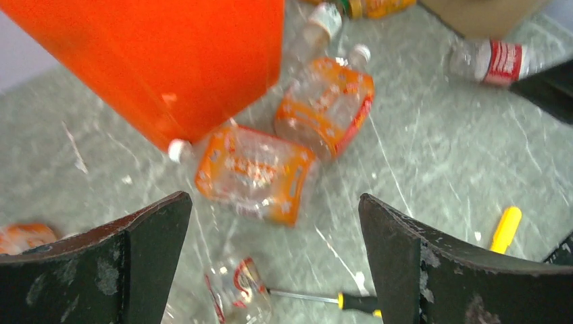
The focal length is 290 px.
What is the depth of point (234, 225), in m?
0.402
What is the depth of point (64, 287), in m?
0.065
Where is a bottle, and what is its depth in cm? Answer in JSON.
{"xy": [323, 111], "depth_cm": 40.6}
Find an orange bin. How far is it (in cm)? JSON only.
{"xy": [176, 59], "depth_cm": 29.6}
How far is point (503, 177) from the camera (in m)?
0.428
